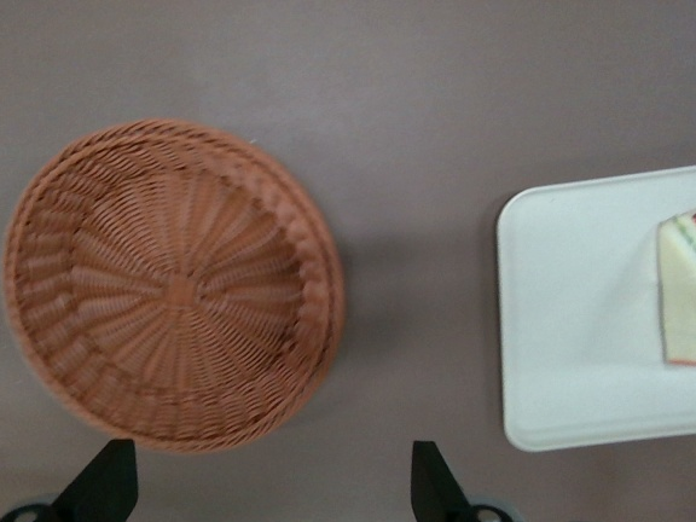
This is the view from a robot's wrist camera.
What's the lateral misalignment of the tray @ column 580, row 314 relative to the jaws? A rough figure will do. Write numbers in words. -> Right twenty-seven centimetres
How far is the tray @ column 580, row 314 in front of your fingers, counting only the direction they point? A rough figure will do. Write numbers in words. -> Twenty-nine centimetres
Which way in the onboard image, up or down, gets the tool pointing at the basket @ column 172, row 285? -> Up
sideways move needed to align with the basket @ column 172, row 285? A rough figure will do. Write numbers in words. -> Left twelve centimetres
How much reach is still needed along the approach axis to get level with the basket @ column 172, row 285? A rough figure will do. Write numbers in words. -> Twenty-eight centimetres
